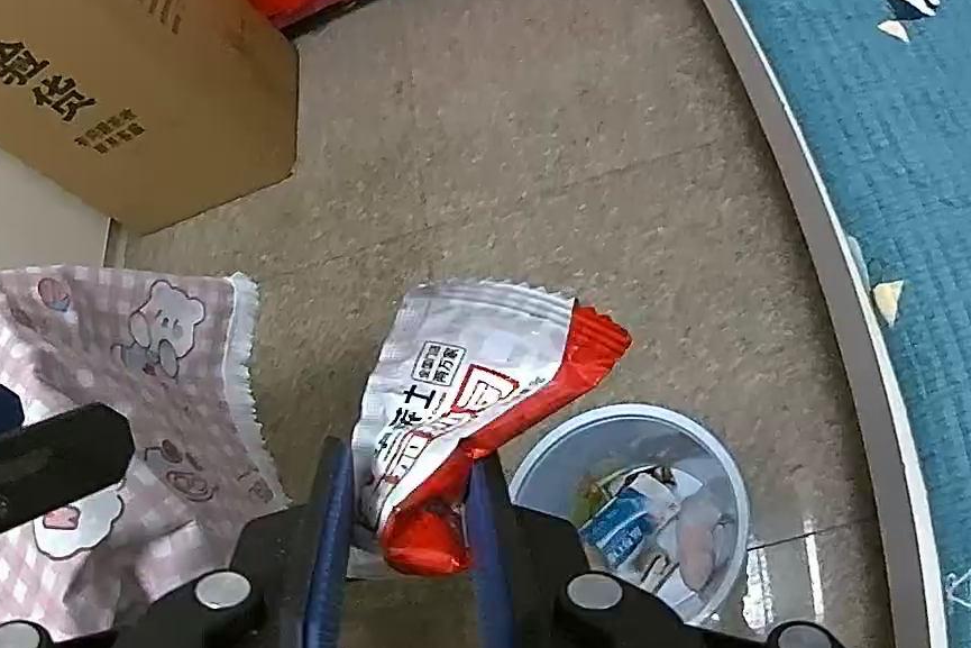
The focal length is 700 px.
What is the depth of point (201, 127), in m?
1.20
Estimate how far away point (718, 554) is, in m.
0.70
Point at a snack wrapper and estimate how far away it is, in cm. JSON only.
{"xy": [463, 416], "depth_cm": 11.9}
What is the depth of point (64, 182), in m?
1.27
